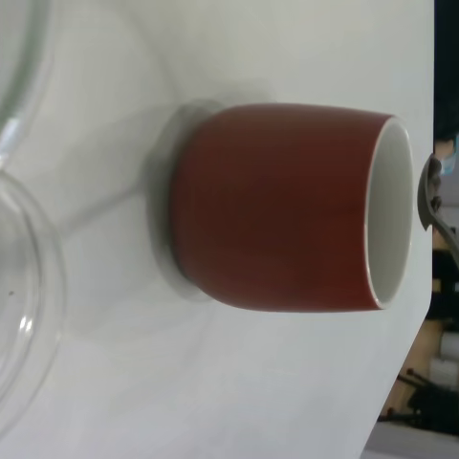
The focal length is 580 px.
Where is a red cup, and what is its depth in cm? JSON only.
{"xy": [279, 205], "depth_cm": 21.7}
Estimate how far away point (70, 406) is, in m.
0.208
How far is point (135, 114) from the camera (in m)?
0.229
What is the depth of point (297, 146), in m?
0.220
